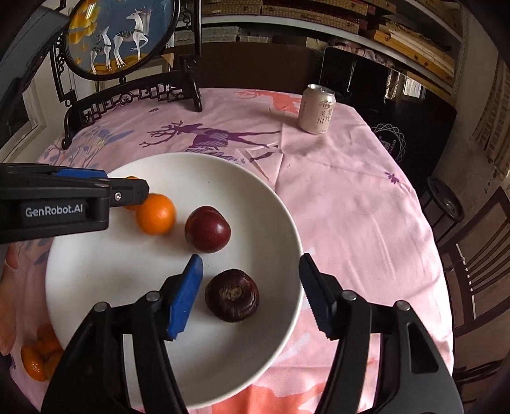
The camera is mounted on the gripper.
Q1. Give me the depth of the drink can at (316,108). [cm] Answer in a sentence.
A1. The drink can at (316,108) lies at roughly 30.6 cm from the camera.

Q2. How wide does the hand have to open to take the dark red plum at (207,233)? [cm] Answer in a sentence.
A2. The width across the dark red plum at (207,233) works out to 3.7 cm.

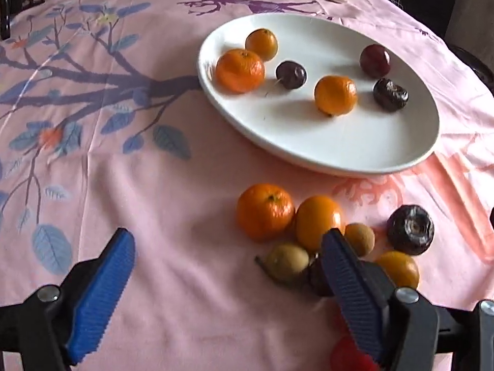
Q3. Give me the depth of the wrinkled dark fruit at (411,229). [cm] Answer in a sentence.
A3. The wrinkled dark fruit at (411,229) lies at roughly 19.3 cm from the camera.

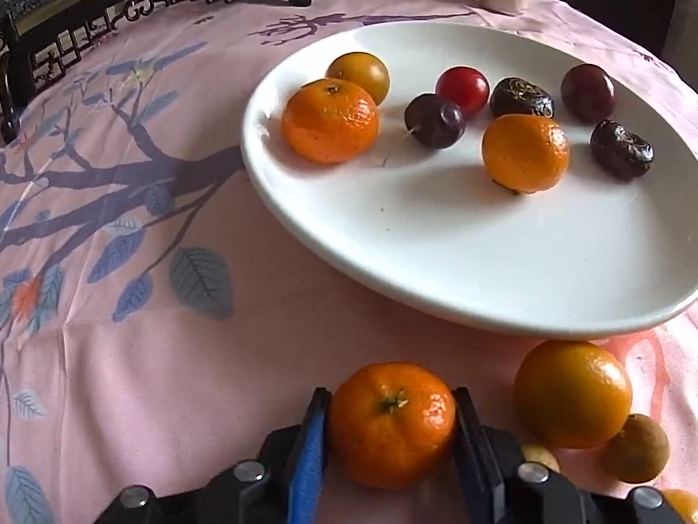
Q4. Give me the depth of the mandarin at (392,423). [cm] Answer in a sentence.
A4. The mandarin at (392,423) lies at roughly 9.9 cm from the camera.

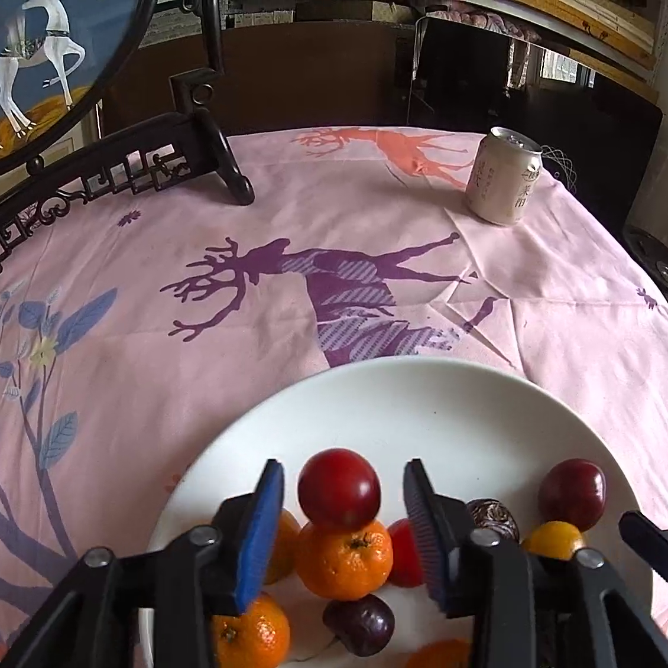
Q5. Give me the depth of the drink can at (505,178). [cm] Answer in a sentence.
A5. The drink can at (505,178) lies at roughly 27.2 cm from the camera.

